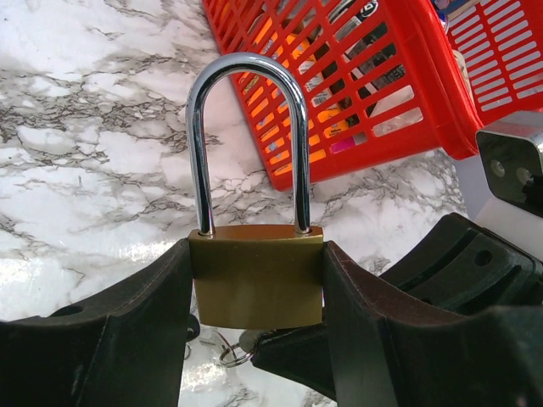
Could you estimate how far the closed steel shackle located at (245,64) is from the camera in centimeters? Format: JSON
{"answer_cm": 12.4}
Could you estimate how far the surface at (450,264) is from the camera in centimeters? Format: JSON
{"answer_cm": 15.0}
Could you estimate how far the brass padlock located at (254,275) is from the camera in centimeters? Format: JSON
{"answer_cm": 13.9}
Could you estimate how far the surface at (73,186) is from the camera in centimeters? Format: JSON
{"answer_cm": 27.9}
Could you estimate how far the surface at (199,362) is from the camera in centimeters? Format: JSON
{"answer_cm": 30.6}
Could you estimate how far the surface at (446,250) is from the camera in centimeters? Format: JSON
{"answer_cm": 15.6}
